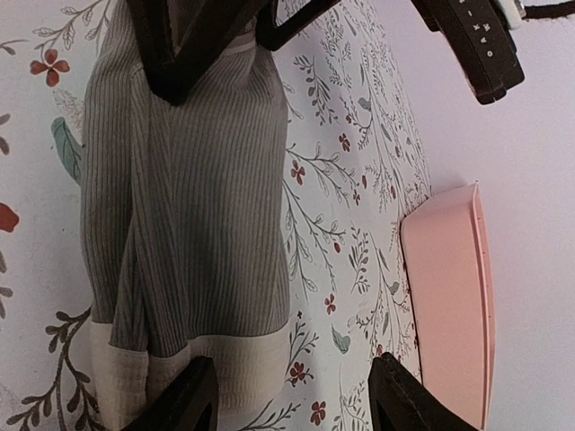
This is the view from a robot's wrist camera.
* **TCP correction for the ribbed grey cloth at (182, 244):** left by 4cm; up by 4cm
* **the pink divided tray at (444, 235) L/R of the jaws:** right
* **forward TCP travel left to the ribbed grey cloth:** 2cm
